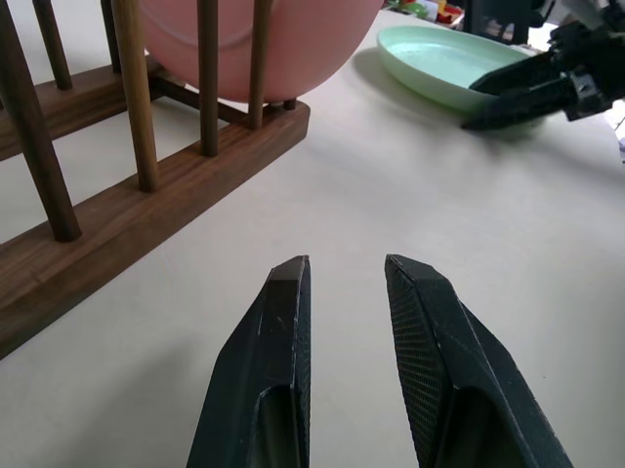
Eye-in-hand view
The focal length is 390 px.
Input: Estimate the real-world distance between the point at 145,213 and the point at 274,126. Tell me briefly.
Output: approx 9.6 cm
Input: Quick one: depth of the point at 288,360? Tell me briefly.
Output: 6.2 cm, roughly.
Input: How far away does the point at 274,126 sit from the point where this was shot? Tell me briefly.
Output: Estimated at 21.5 cm.
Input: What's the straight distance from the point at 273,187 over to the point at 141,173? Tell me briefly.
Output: That's roughly 7.6 cm.
